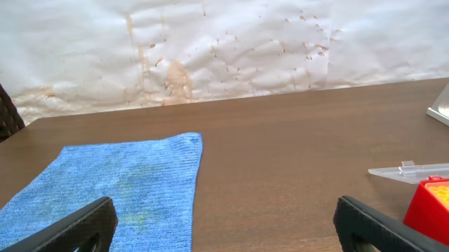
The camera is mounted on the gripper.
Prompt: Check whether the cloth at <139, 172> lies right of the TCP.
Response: Nope

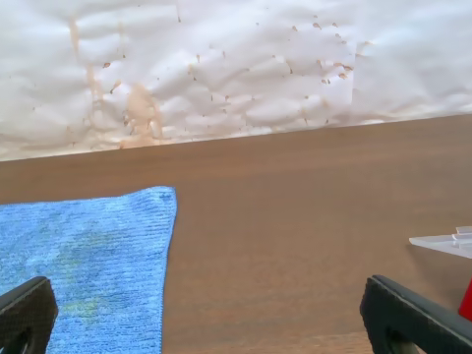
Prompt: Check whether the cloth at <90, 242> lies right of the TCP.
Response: Nope

